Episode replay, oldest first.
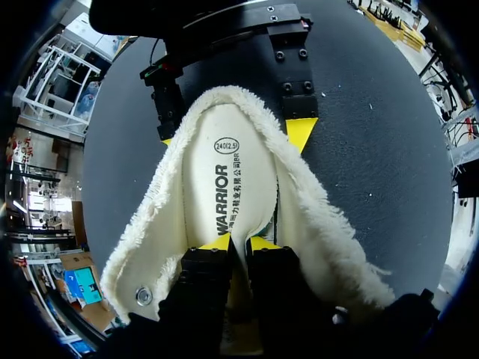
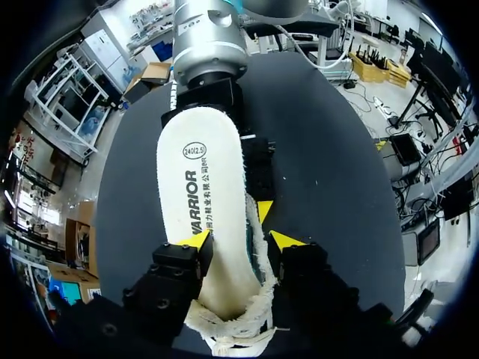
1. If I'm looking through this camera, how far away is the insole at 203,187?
4.1 inches or so.
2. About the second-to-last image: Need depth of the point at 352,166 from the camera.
Depth: 4.0 inches.
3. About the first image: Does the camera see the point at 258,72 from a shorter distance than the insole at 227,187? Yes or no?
No
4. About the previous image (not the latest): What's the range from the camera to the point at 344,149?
Estimated at 4.1 inches.
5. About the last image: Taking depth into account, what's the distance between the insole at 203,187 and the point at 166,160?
It's about 1.3 inches.
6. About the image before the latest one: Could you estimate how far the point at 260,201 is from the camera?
I'd estimate 3.9 inches.
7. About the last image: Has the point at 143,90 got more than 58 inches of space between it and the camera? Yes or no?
No
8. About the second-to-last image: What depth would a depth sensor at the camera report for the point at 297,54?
That's 2.7 inches.
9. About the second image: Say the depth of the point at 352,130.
Maybe 9.2 inches.
